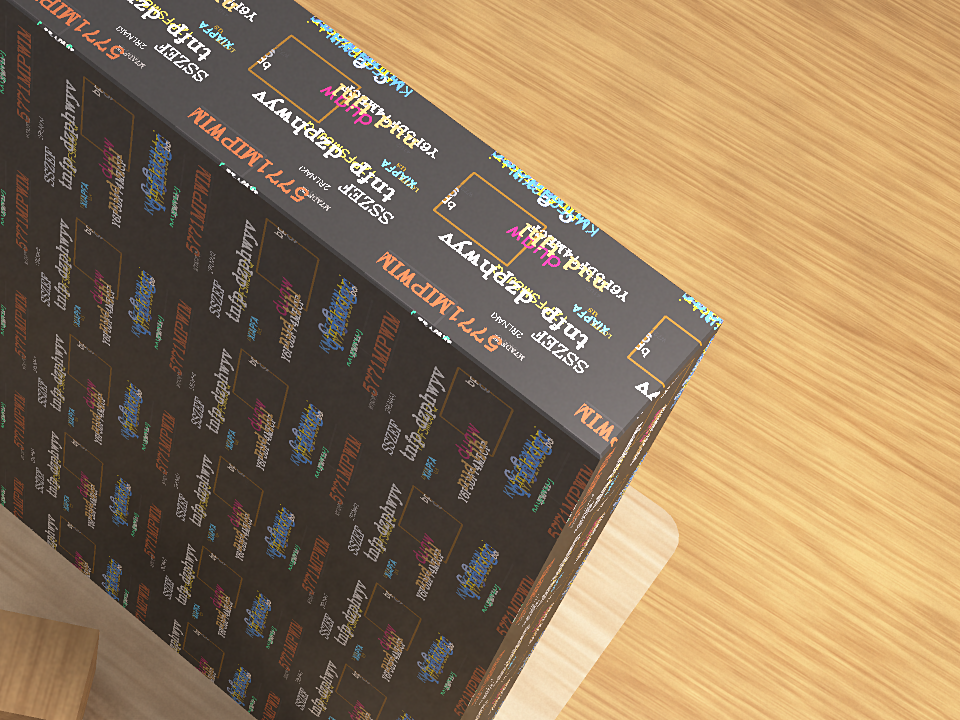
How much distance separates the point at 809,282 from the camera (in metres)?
0.905

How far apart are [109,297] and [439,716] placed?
0.573 feet

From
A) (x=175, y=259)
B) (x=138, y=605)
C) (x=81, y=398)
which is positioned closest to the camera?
(x=175, y=259)

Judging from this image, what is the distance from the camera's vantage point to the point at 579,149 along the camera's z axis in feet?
3.015

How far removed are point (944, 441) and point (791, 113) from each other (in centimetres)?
19.1

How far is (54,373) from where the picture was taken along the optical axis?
64.7 centimetres

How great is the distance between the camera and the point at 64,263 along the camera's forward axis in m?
0.590

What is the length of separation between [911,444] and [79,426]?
0.393m

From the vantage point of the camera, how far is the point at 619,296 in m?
0.502

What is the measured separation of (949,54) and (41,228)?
0.580 meters

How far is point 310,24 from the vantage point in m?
0.529

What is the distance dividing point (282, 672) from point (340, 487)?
143mm

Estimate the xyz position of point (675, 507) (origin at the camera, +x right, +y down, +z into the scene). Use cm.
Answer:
(8.4, 6.4, 82.4)

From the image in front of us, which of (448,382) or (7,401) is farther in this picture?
(7,401)

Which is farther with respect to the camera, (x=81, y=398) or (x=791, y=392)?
(x=791, y=392)

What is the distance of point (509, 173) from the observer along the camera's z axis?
0.516m

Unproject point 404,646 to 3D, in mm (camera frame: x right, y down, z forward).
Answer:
(-24, 92, 612)

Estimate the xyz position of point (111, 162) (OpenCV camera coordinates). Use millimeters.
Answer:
(-102, -55, 532)

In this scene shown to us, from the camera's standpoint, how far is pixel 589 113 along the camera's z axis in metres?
0.932

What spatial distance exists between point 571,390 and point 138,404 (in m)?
0.192

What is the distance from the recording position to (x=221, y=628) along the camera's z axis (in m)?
0.698

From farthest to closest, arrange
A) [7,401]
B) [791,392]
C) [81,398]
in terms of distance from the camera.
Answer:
[791,392], [7,401], [81,398]
